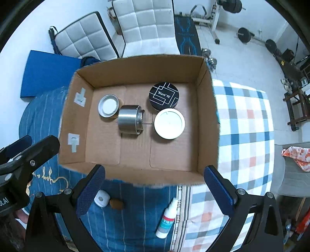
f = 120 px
So which is further, the metal lid at (108,105) or the white round jar at (169,123)? Answer in a sentence.

Of the metal lid at (108,105) and the white round jar at (169,123), the more distant from the viewpoint is the metal lid.

Q: distance between the brown disc at (115,204) and the metal lid at (108,105)? Use mm. Answer in a sentence.

As the crow flies, the brown disc at (115,204) to the metal lid at (108,105) is 262mm.

Can you estimate how wide the white round jar at (169,123) actually is? Use mm. Tell me briefly.

The width of the white round jar at (169,123) is 65mm.

So how far away from us is the small white bottle at (167,220) in this picture? Use mm. Answer in a sentence.

The estimated depth of the small white bottle at (167,220) from the camera is 240mm.

How far off is the open cardboard box at (205,124) from whoever took this picture? Use mm. Answer in a sentence.

Seen from the camera, the open cardboard box at (205,124) lies at a depth of 238mm.

